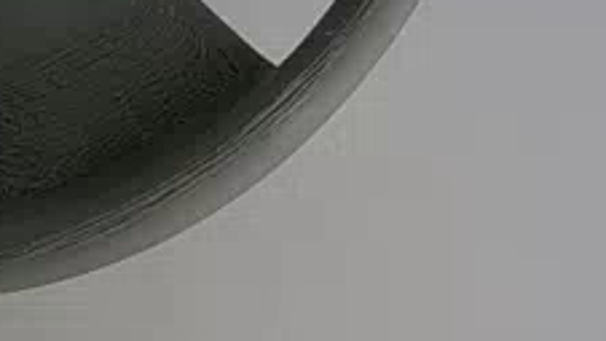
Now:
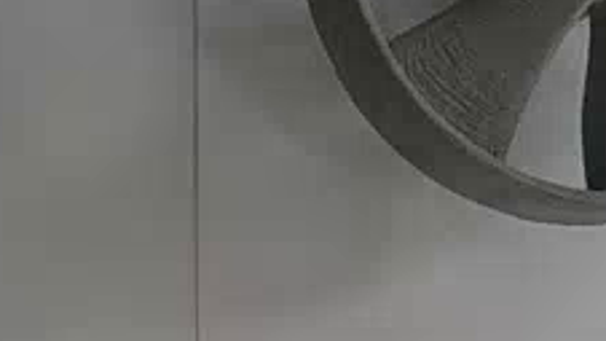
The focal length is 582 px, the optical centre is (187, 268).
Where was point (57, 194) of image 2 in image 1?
out of view
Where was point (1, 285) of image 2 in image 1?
out of view
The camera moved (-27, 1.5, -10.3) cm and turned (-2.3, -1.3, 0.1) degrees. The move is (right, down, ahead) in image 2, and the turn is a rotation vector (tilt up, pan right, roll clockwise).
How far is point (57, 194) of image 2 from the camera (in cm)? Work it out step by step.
Match in image 1: out of view, so can't triangulate
Depth ~ 38.2 cm
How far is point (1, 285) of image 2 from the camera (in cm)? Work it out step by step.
Match in image 1: out of view, so can't triangulate
Depth ~ 38.3 cm
